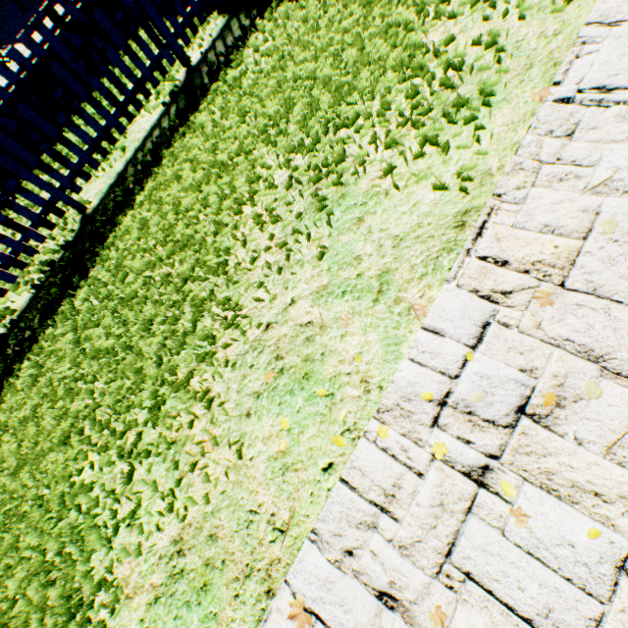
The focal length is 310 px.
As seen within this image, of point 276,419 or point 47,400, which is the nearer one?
point 276,419

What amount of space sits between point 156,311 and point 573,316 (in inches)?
124

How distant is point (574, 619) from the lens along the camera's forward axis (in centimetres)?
129

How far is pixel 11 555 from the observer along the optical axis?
2605mm

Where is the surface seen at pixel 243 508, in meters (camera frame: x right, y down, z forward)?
(-0.46, 1.28, 2.06)

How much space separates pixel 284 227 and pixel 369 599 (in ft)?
8.37

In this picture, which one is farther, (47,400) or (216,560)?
(47,400)

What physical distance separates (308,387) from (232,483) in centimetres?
84

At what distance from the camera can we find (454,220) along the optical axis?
2.18 meters

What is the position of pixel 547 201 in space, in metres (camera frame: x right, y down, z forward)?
(1.42, -0.69, 1.92)

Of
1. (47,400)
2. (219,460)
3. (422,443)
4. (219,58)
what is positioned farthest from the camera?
(219,58)

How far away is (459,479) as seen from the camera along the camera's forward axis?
1.61 meters

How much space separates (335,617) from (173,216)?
3.60 metres

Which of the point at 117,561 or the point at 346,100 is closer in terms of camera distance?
the point at 117,561

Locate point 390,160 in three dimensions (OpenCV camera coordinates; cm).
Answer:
(63, -126, 258)

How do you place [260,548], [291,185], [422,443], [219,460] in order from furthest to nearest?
[291,185], [219,460], [260,548], [422,443]

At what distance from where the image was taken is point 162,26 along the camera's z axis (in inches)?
167

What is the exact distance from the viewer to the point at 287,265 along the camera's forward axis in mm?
2627

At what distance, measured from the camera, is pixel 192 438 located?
237 cm

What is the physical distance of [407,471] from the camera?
1.71m

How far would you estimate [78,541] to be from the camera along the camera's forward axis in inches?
97.3

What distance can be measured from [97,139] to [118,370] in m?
3.32

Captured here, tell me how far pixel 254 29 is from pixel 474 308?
4.87 m
